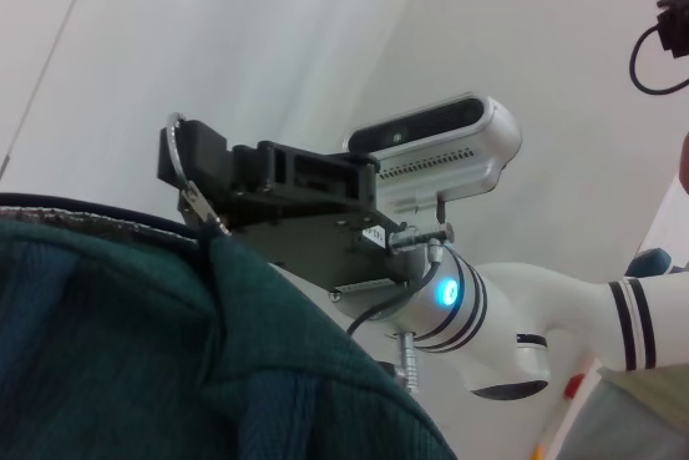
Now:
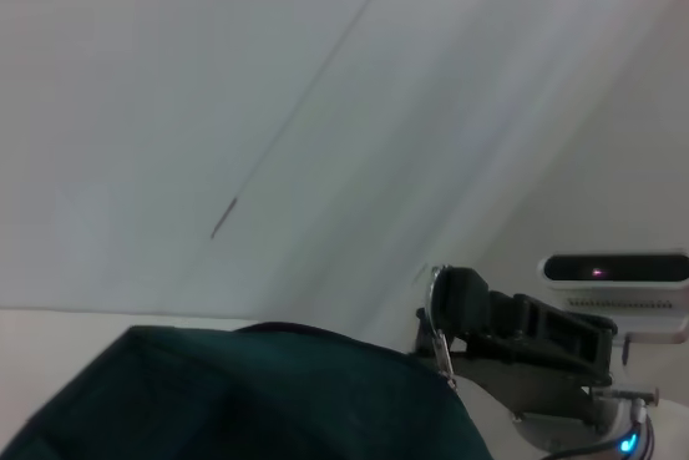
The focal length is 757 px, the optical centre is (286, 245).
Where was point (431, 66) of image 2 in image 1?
out of view
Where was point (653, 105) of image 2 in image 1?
[447, 20]
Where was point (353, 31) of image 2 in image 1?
out of view
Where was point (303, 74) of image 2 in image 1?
out of view
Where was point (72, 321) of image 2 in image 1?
out of view
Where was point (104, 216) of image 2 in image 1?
out of view
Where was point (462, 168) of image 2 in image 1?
[275, 102]
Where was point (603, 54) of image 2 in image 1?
out of view
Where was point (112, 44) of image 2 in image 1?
out of view
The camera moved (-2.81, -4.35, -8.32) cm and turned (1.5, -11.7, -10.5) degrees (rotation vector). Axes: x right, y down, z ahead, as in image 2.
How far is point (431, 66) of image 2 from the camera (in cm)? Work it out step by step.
Match in image 1: out of view, so can't triangulate
Depth ≈ 88.6 cm
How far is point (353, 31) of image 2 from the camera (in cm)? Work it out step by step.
Match in image 1: out of view, so can't triangulate
Depth ≈ 71.1 cm
